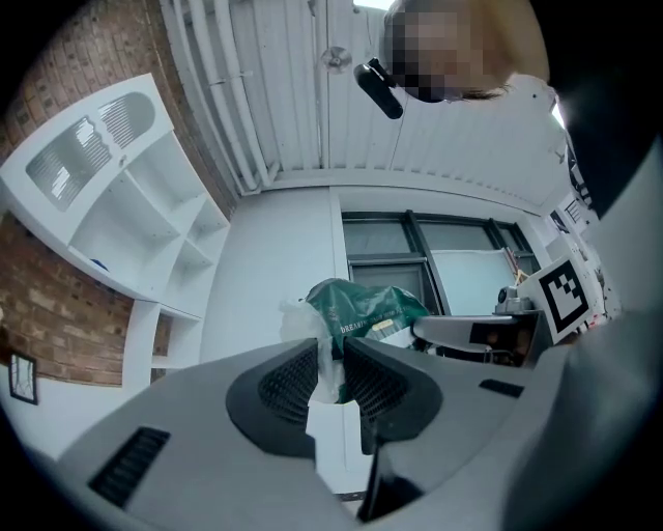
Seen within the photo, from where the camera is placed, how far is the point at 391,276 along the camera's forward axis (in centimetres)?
148.6

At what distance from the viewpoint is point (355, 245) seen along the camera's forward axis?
1.744 meters

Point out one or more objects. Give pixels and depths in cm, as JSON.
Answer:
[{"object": "pack", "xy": [365, 311], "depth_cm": 12.0}]

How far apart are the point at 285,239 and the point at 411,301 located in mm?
1261

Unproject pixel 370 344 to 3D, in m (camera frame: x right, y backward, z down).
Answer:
(0.023, -0.084, 0.047)

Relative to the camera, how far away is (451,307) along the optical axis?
4.186 ft

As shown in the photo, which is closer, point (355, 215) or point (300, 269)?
point (300, 269)

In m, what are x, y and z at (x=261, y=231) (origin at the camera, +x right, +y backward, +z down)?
(-0.624, -1.336, -0.292)

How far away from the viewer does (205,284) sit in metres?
0.731

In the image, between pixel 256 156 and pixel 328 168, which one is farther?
pixel 328 168

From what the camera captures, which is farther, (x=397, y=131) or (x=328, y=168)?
(x=328, y=168)

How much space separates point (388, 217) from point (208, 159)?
2.007 metres

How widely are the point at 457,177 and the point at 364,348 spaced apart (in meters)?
2.616

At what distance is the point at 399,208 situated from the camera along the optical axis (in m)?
1.806

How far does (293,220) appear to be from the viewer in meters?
1.395

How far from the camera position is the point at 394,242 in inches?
70.26

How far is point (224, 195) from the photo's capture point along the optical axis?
1.278 m

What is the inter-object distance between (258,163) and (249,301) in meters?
1.116
